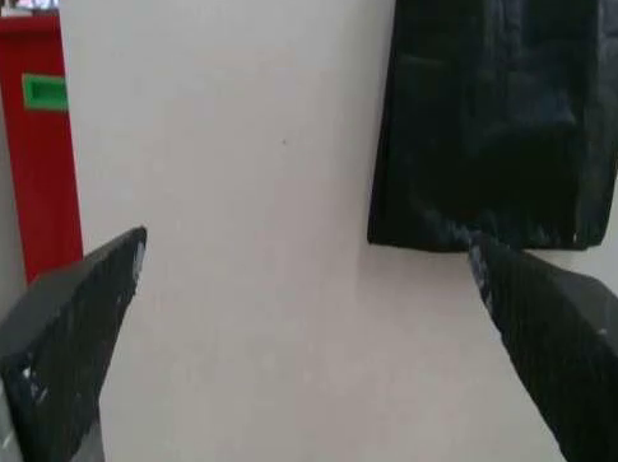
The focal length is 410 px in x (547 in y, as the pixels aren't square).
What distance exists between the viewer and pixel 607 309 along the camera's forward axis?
0.299ft

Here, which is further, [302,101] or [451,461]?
[451,461]

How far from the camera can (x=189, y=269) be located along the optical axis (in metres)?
0.566

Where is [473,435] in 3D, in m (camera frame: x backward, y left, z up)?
(-0.695, -0.267, -0.253)

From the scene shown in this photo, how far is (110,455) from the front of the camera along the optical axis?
2.097ft

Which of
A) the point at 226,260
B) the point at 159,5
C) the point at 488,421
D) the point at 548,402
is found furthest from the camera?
the point at 488,421

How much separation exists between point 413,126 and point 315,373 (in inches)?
12.32

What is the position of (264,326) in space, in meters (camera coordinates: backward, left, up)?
(-0.603, 0.067, -0.106)

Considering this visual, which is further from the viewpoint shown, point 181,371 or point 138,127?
point 181,371

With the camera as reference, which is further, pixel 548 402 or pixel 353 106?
pixel 353 106

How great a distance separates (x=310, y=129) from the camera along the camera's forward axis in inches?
20.84

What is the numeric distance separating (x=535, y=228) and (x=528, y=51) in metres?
0.158

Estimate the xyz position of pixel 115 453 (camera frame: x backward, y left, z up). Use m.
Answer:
(-0.639, 0.316, -0.273)

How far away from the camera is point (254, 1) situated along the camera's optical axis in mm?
480

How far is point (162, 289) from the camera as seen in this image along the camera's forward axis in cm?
57.0

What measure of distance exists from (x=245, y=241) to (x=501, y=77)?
0.341 m

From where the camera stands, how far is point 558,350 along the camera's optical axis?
0.095 m

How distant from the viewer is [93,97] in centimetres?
49.0

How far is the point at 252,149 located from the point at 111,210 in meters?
0.201

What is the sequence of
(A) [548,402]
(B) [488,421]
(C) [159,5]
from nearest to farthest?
(A) [548,402] < (C) [159,5] < (B) [488,421]

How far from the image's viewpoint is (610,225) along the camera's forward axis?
1.993 ft

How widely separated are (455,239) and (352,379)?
0.771 ft

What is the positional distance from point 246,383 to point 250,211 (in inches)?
8.29
